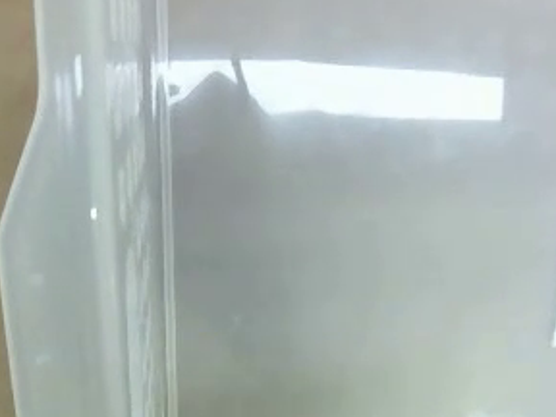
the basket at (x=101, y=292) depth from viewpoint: 8.0 centimetres.
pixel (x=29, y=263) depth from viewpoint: 7.3 centimetres.
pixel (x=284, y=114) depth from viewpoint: 15.1 centimetres.
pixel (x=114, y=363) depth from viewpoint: 8.4 centimetres.
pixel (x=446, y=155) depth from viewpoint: 16.1 centimetres.
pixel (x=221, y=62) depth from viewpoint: 14.6 centimetres.
